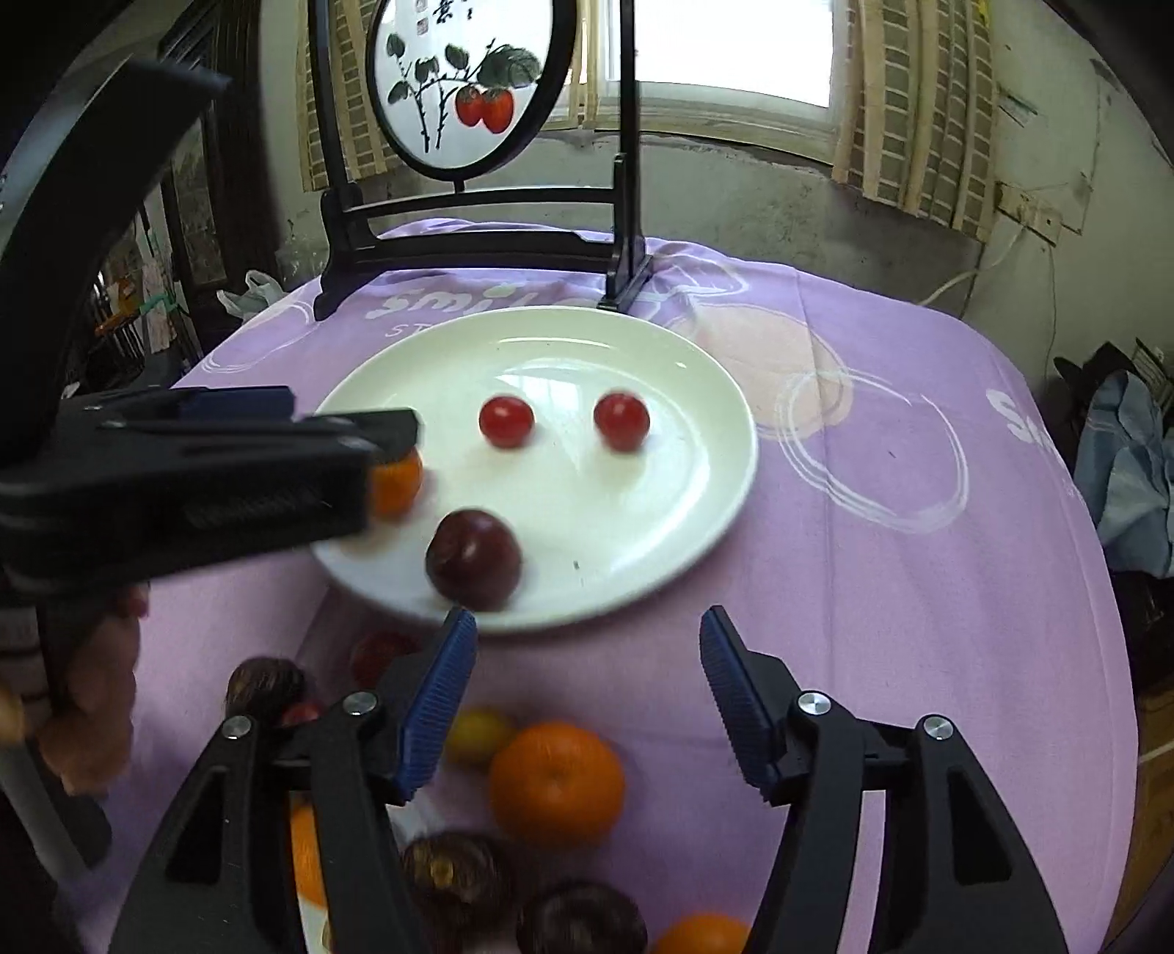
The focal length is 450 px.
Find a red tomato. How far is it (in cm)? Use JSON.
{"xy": [621, 415], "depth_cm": 23.6}
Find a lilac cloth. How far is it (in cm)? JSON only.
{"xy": [910, 551], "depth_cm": 19.9}
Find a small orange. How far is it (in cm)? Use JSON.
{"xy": [556, 783], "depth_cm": 11.8}
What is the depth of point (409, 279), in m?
0.46
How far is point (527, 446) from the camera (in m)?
0.26
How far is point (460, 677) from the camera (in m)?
0.10
